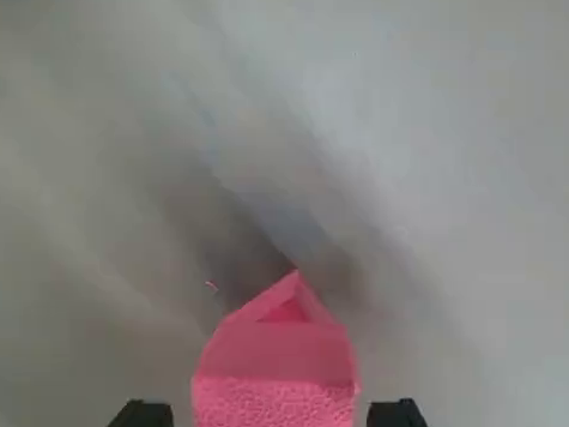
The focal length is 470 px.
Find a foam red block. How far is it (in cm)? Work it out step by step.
Position in the image: (277, 374)
Endpoints: (193, 390), (353, 396)
Span in pixels = sqrt((353 - 193)^2 + (396 - 390)^2) = 160 px
Real span ≈ 5.9 cm
Distance from the camera = focal length * real span / span in pixels = 470 * 5.9 / 160 = 17.3 cm
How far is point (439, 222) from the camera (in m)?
0.274
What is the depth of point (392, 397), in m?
0.301
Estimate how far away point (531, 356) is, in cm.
29.2
